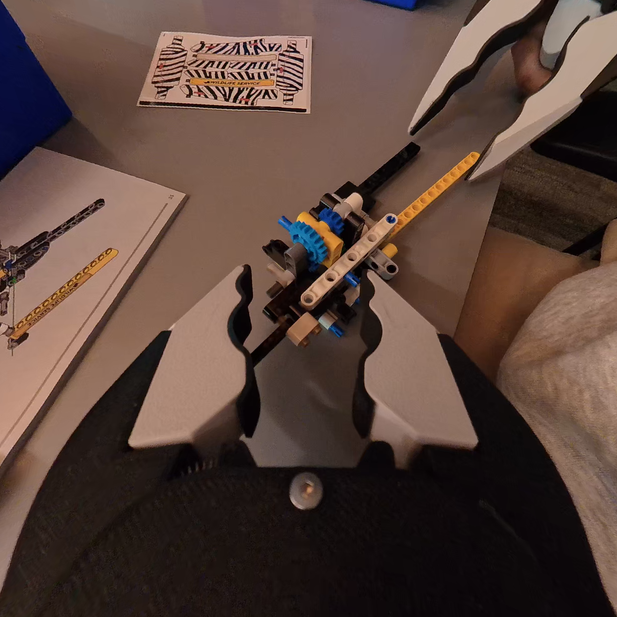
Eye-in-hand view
How much is the distance from the spot at pixel (x=40, y=434) to the spot at pixel (x=274, y=147) (cm)? Reply in plain English. Just about 23.3 cm.
From the camera, how far is the spot at pixel (x=295, y=249) (cm)? Reply in plain English. I'd estimate 12.9 cm.
Figure out whether the spot at pixel (x=385, y=192) or the spot at pixel (x=40, y=434) is nearer the camera. Reply in plain English. Pretty sure it's the spot at pixel (x=40, y=434).
Tell me if the spot at pixel (x=193, y=551) is farther away than the spot at pixel (x=105, y=258). (Y/N) N
